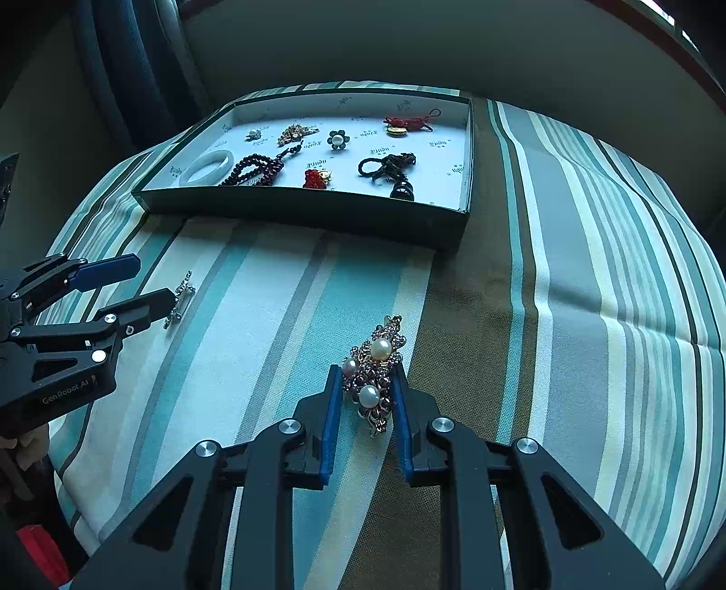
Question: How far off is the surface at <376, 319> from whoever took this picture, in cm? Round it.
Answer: 15 cm

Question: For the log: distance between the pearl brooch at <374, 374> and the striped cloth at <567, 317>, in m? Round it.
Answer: 0.12 m

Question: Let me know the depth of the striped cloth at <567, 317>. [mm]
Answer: 138 mm

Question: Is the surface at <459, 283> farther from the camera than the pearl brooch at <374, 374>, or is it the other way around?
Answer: The surface at <459, 283>

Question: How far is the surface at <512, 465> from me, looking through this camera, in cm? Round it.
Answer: 6 cm

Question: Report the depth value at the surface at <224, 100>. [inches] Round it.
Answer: 27 in

